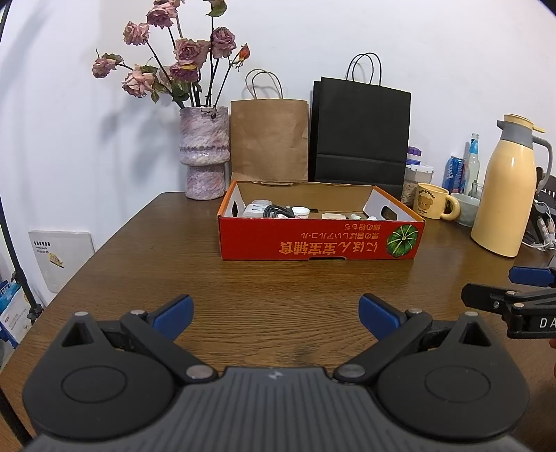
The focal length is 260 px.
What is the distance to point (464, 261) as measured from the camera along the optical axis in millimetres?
401

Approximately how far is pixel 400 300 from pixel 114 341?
327 millimetres

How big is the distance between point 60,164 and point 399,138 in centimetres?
112.8

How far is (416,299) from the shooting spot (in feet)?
1.01

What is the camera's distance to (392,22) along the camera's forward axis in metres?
0.55

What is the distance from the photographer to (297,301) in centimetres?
30.8

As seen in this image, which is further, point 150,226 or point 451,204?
point 451,204

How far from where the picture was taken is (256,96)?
65.8cm

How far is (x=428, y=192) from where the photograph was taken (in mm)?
596

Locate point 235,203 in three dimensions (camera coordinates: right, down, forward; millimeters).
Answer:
(-80, -55, 496)

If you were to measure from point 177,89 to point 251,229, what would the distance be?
435mm

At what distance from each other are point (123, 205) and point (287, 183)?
578mm

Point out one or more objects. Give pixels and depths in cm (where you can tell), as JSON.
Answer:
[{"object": "brown paper bag", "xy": [269, 139], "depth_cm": 65.0}, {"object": "red cardboard box", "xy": [318, 240], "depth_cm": 38.0}, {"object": "black paper bag", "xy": [361, 136], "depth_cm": 60.6}, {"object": "coiled black cable", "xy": [274, 211]}]

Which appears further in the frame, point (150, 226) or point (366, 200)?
point (366, 200)

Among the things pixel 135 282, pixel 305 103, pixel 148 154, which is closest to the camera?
pixel 135 282

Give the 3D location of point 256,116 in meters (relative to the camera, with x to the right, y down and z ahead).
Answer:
(-0.053, -0.306, 0.636)

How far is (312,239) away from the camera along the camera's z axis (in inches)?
14.92

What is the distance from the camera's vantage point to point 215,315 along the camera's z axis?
0.910ft
